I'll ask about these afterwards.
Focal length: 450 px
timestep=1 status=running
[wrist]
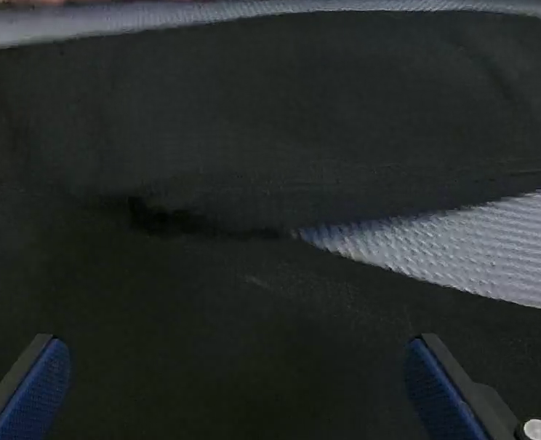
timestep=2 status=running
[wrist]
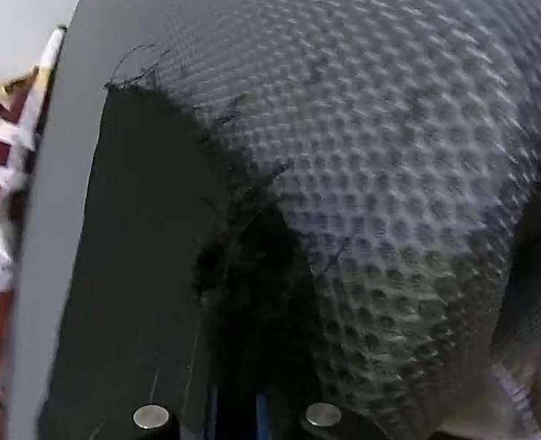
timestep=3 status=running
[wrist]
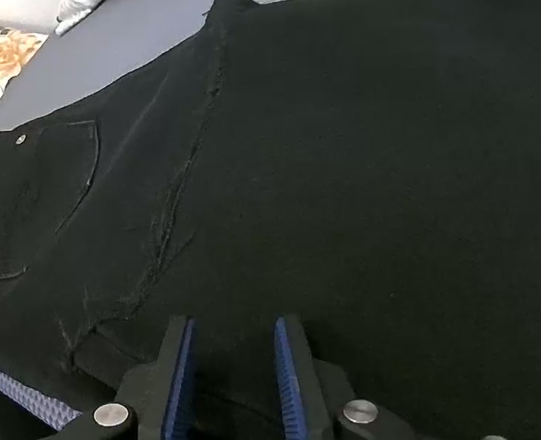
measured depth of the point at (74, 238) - 0.20m
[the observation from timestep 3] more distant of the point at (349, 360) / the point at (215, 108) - the point at (215, 108)
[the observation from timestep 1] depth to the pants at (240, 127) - 0.25m
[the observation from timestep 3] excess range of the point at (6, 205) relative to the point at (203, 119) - 0.07m
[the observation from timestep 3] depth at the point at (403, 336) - 0.11m
